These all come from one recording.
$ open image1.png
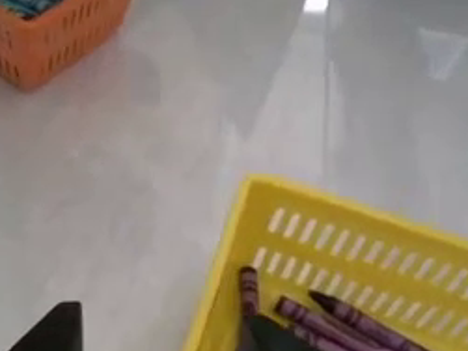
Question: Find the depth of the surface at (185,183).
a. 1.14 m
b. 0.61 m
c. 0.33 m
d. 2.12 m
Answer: c

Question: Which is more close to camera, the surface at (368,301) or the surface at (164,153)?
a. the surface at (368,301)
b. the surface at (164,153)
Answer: a

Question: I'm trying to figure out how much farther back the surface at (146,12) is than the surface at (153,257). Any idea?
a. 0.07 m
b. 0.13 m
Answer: b

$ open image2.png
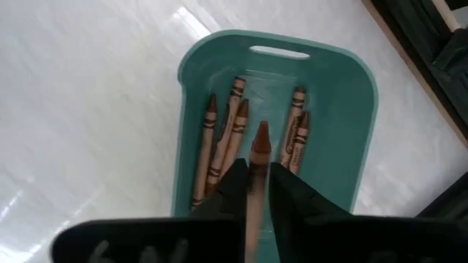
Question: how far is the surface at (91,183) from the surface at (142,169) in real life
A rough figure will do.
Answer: 0.04 m

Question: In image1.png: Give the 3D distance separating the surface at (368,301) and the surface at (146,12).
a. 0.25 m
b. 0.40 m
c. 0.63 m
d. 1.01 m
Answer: a

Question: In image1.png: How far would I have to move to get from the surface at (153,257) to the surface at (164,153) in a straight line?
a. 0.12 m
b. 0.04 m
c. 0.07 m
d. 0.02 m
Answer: c

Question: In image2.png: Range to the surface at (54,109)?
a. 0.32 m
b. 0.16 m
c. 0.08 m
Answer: b

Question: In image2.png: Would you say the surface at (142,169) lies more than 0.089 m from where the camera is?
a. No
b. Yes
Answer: b

